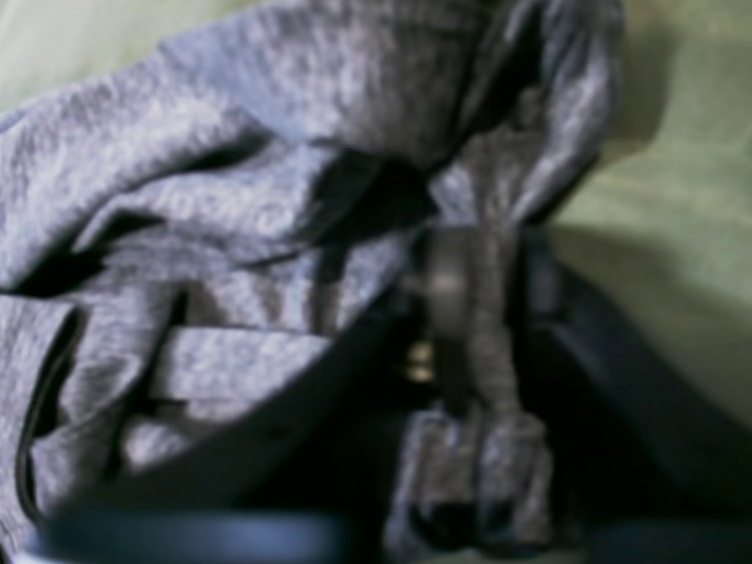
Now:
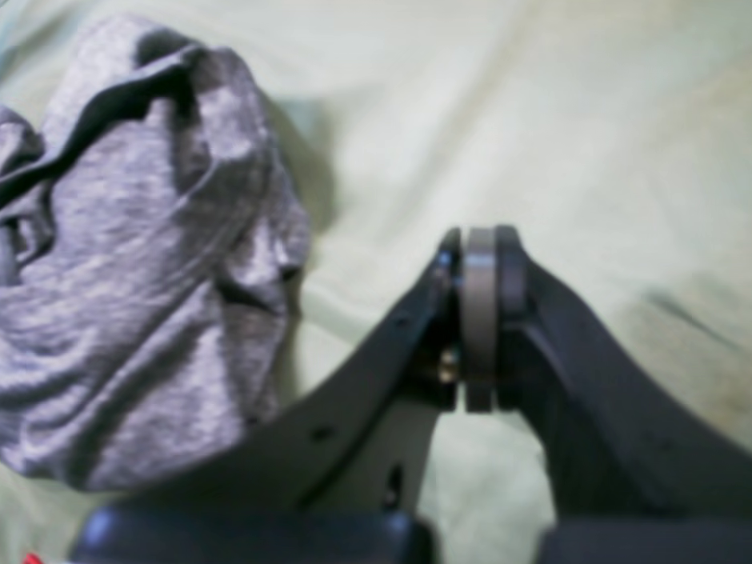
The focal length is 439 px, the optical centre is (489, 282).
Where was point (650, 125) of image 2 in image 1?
out of view
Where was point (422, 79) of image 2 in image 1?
out of view
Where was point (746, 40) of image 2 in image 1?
out of view
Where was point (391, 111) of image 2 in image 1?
out of view
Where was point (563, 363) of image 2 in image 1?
on the gripper
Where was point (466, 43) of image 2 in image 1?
out of view
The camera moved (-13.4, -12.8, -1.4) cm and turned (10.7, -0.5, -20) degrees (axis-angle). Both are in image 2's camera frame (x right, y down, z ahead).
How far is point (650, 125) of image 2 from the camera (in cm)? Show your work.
Same point in image 1: out of view, so can't triangulate
Estimated depth ~ 21.0 cm
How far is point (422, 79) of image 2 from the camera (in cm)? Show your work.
Same point in image 1: out of view, so can't triangulate
Estimated depth ~ 24.0 cm
